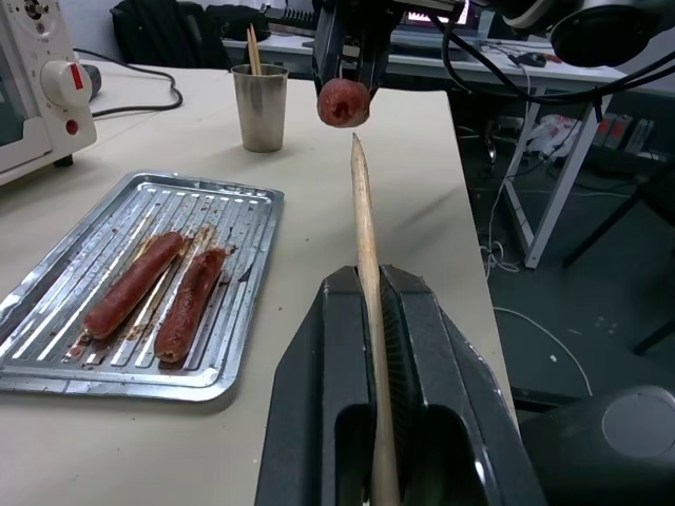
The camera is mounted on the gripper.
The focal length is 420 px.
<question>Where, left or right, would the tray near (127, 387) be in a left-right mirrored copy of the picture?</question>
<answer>Right</answer>
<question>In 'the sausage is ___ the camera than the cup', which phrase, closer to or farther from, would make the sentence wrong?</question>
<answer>Farther from</answer>
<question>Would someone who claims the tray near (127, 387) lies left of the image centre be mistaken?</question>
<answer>No</answer>
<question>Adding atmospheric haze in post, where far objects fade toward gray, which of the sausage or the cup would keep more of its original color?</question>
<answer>The sausage</answer>
